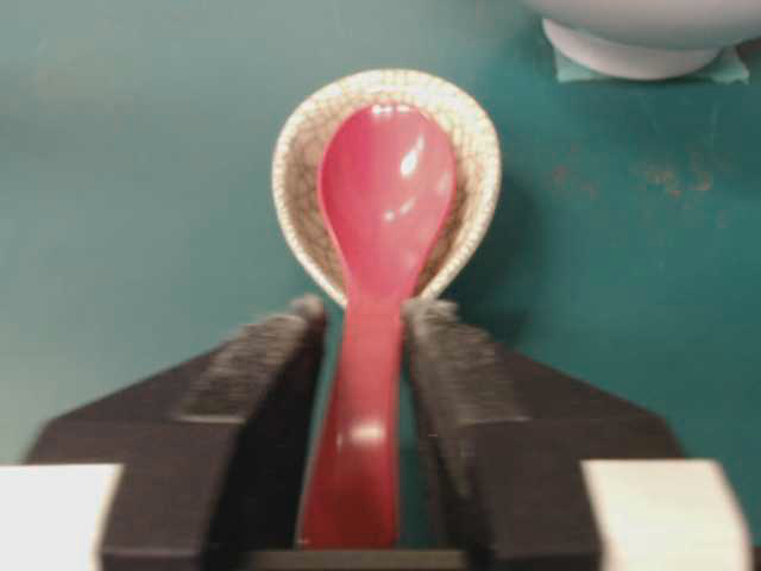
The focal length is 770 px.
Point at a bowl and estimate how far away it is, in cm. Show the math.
Pixel: (622, 38)
Endpoints: (549, 39), (744, 39)
Span in the image = 744 - 549 = 195 px
Real span ≈ 6.5 cm
Depth = focal length · real span / span in the image = 770 · 6.5 / 195 = 25.7 cm
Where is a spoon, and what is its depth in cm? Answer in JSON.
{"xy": [387, 169], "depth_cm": 22.4}
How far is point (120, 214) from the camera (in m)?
0.243
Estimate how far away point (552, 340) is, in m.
0.206
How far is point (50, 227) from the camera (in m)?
0.241
